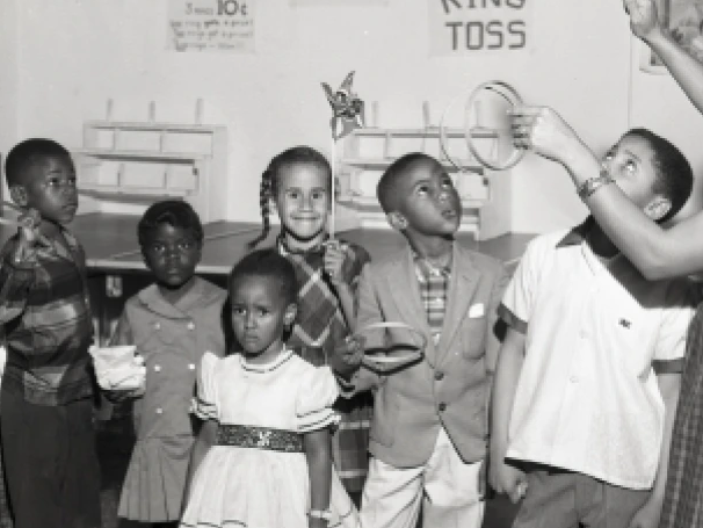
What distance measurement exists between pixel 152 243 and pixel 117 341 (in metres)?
0.26

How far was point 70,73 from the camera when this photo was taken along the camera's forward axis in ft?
22.3

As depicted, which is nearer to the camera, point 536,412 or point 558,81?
point 536,412

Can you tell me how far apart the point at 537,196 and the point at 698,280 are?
2945 mm

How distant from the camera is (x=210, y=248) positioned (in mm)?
5624

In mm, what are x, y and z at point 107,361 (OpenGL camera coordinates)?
(-583, -233, -3574)

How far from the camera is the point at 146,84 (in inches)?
262

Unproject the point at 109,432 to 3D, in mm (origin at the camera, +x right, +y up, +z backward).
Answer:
(-987, -687, -6105)

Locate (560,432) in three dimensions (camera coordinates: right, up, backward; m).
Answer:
(0.42, -0.34, -3.06)

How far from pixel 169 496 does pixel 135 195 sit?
313 cm

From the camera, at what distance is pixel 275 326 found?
3276 millimetres

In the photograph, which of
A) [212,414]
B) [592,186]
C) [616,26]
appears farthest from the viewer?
[616,26]

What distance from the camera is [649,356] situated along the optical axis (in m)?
3.06

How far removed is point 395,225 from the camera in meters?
3.45

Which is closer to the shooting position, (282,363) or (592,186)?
(592,186)

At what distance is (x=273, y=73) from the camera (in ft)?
21.1

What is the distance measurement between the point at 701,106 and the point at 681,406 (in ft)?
2.38

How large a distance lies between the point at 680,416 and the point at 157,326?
53.4 inches

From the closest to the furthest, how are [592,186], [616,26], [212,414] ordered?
[592,186]
[212,414]
[616,26]

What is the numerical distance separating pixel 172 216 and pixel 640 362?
122 cm

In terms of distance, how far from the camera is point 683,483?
2871 millimetres

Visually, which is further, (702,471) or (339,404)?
(339,404)

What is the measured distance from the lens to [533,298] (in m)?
3.15
